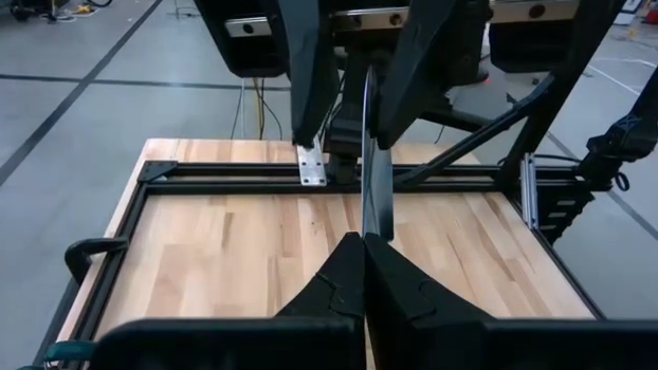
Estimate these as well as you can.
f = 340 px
line length the surface at (402, 90) to the surface at (619, 266) = 2.18 m
which nearer the surface at (566, 10) or the surface at (75, 274) = the surface at (566, 10)
camera-to-surface at (581, 121) distance = 2.80 m
depth of the surface at (90, 43) = 3.04 m
measured depth of the surface at (89, 99) = 2.38 m
the surface at (619, 266) to the surface at (402, 90) depth separation = 1.58 m
measured distance the surface at (89, 99) to the surface at (566, 10) = 2.90 m
